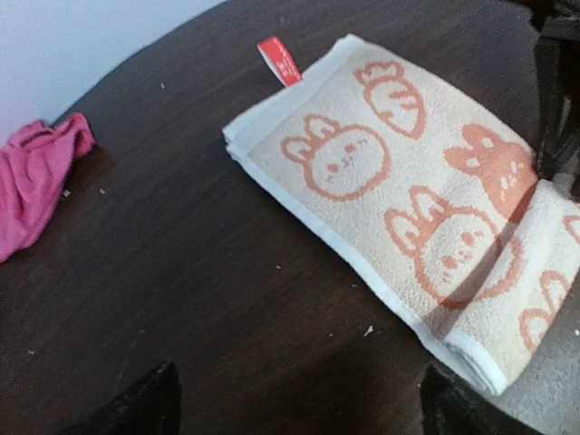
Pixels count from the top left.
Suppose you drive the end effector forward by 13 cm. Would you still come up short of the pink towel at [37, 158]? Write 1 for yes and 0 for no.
1
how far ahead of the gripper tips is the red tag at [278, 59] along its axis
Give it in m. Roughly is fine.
approx. 0.15 m
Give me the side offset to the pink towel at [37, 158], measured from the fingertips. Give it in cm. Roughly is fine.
27 cm left
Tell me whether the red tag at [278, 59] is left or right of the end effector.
left
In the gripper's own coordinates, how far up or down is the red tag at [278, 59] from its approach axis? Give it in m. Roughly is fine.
0.11 m up
